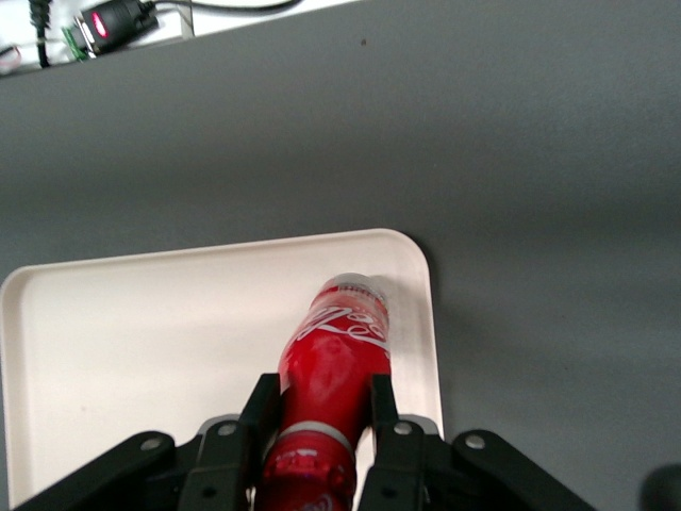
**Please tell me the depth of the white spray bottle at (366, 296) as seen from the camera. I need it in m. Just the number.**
No white spray bottle in view.

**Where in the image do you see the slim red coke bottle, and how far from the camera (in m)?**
(330, 373), 0.146 m

